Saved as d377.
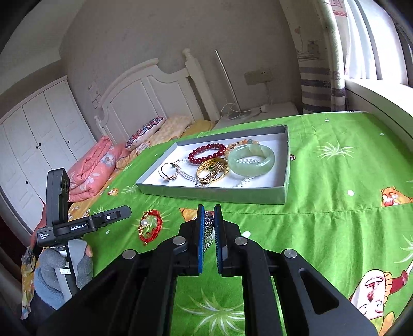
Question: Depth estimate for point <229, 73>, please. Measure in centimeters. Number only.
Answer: 91.6

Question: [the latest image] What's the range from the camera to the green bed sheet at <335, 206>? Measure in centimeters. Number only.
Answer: 13.8

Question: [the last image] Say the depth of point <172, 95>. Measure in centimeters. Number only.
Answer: 111.2

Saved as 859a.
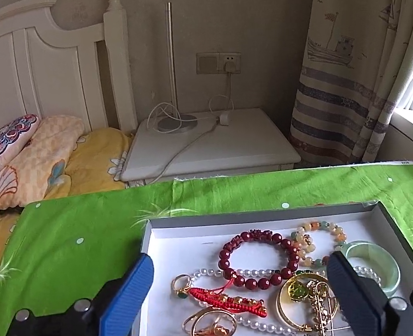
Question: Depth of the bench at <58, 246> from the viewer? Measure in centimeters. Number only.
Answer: 26.1

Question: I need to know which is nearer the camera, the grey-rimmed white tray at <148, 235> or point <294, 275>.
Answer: point <294, 275>

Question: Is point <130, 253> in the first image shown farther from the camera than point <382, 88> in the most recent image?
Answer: No.

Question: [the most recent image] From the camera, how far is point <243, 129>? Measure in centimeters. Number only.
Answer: 83.1

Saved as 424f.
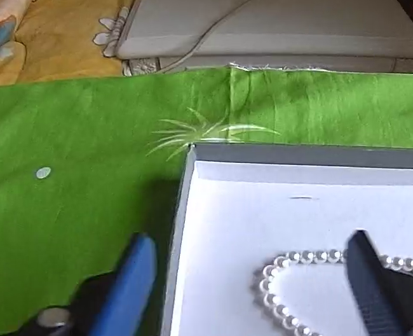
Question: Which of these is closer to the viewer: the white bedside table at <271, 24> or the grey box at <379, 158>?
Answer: grey box

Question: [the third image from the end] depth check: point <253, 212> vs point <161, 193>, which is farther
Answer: point <161, 193>

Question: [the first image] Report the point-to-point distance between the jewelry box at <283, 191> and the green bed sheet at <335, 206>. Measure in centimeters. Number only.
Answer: 7.1

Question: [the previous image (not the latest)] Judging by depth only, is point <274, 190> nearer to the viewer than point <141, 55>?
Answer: Yes.

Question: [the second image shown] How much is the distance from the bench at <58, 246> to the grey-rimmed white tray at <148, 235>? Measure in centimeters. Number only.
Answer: 13.8

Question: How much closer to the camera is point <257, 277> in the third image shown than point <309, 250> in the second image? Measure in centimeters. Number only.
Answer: 3.6

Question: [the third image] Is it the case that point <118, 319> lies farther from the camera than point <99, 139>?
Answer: No.

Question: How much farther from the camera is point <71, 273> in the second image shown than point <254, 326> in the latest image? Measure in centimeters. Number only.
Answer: 4.8

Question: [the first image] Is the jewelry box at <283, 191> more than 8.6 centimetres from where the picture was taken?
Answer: Yes.

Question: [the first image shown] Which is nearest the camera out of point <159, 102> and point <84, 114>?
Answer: point <159, 102>

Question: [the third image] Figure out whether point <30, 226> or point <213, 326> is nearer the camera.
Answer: point <213, 326>

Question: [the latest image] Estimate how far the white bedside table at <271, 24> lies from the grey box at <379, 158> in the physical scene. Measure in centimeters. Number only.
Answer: 45.7

